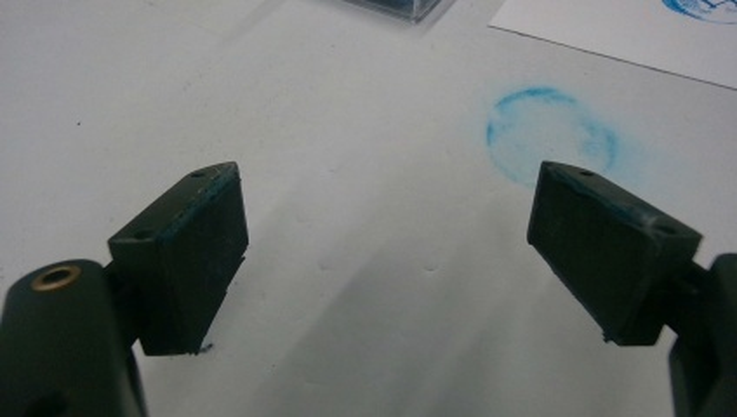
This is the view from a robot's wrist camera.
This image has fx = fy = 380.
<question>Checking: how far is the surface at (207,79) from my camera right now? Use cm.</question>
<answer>Around 18.9 cm</answer>
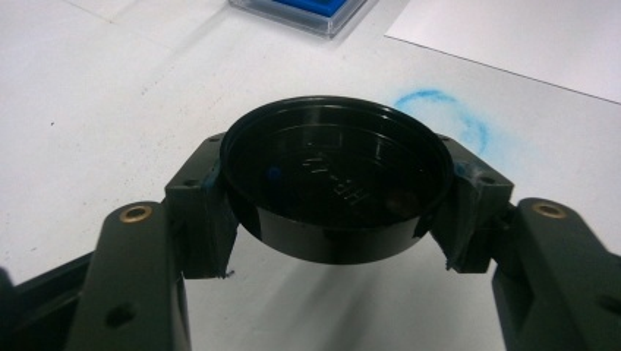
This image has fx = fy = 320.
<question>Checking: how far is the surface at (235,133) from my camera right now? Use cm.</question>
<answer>Around 9.6 cm</answer>
